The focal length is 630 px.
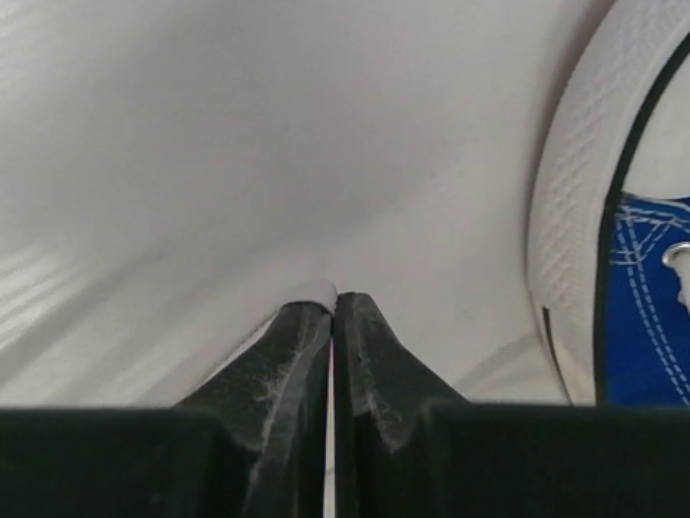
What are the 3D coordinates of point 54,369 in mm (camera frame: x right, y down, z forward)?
(-72, 27, 157)

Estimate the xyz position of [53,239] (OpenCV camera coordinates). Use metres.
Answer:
(-0.067, -0.005, 0.144)

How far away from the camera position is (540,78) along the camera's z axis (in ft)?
0.585

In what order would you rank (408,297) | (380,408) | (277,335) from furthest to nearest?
(408,297) → (277,335) → (380,408)

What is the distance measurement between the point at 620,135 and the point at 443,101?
0.151ft

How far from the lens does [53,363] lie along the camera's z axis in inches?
6.14

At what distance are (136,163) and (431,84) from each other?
0.078 meters

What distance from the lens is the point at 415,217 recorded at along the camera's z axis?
181 mm

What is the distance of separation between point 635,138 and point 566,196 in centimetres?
2.4

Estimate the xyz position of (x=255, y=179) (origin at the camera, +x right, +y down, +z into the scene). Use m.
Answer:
(-0.023, -0.020, 0.158)

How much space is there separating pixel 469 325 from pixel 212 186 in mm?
97

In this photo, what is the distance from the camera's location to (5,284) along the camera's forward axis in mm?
144

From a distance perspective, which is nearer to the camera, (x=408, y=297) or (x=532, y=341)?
(x=408, y=297)

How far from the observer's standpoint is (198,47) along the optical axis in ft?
0.460

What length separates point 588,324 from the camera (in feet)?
0.621

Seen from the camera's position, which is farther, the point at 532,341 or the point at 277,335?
the point at 532,341

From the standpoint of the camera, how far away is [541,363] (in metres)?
0.224

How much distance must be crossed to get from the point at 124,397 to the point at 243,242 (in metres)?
0.052

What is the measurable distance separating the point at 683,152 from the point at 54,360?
16.7cm

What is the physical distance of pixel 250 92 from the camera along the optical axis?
14.9 centimetres

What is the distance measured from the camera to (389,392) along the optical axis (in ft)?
0.292

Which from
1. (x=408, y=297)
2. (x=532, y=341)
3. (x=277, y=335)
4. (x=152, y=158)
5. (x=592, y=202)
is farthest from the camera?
(x=532, y=341)
